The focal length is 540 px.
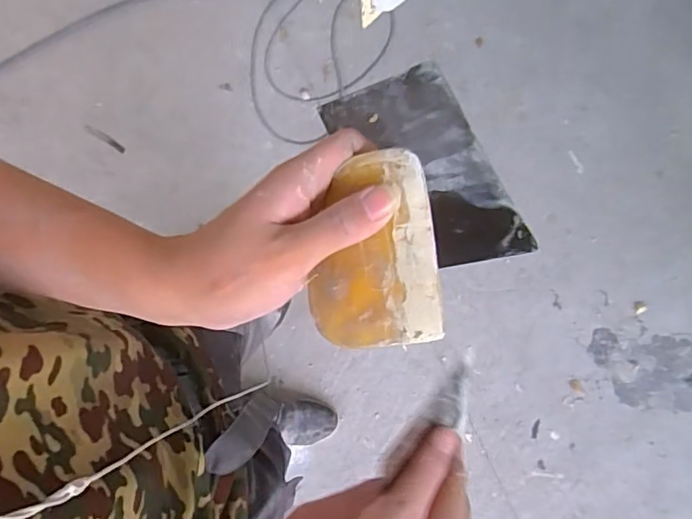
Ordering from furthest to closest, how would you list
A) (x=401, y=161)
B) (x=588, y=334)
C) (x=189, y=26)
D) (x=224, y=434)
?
1. (x=189, y=26)
2. (x=588, y=334)
3. (x=224, y=434)
4. (x=401, y=161)

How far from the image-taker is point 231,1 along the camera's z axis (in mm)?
1468

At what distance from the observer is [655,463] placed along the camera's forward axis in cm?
122.3

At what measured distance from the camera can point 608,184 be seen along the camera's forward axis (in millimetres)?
1365

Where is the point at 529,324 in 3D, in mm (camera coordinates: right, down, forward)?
(441, 155, 1305)

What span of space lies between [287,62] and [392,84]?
4.121 feet

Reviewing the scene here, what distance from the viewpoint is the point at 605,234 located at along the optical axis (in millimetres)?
1331

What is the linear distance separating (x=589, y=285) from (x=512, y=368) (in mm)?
276

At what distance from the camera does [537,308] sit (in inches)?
51.55

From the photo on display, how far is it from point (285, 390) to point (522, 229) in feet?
3.506

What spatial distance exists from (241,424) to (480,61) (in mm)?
1263

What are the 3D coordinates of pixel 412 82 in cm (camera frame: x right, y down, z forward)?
(3.9, -10.3, 31.6)

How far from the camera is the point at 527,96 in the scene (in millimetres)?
1425

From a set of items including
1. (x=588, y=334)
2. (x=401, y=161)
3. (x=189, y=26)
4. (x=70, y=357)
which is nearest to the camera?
(x=401, y=161)

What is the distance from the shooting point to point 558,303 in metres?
1.308

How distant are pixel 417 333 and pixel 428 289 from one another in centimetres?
2.3

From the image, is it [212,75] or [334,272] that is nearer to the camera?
[334,272]

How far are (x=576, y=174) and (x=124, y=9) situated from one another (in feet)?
4.169

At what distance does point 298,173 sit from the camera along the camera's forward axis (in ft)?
0.903

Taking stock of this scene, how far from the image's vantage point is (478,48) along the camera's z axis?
1.438 metres

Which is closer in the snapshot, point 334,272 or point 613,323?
point 334,272

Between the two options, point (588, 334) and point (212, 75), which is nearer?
point (588, 334)

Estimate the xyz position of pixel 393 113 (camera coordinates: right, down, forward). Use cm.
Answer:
(2.7, -8.3, 31.1)
